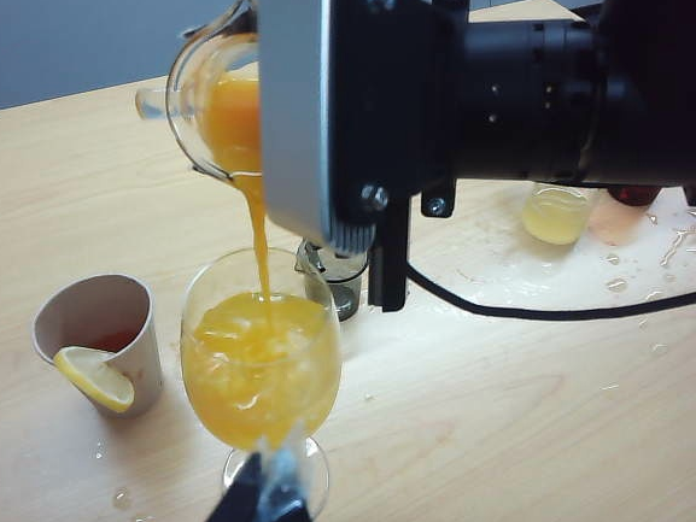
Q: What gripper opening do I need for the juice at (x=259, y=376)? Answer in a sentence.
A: Measured across, the juice at (x=259, y=376) comes to 7.2 centimeters.
